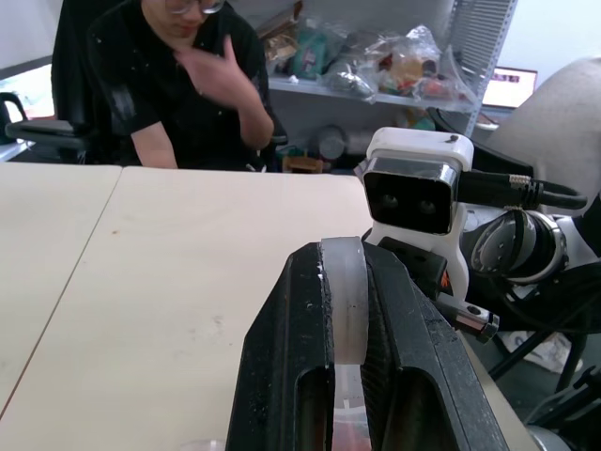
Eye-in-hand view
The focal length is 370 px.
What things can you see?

I can see a pale table, a person, a robot arm with a camera, a shelf holding plastic bags, a screen, and my own gripper.

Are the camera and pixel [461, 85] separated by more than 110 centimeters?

yes

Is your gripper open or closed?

My gripper looks closed or nearly closed, with its fingers close together.

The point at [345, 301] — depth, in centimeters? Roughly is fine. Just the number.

8

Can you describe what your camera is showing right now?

My black gripper is over a pale tabletop, with a person in a dark shirt across from me, another robot arm with a camera on the right, and a cluttered shelf behind.

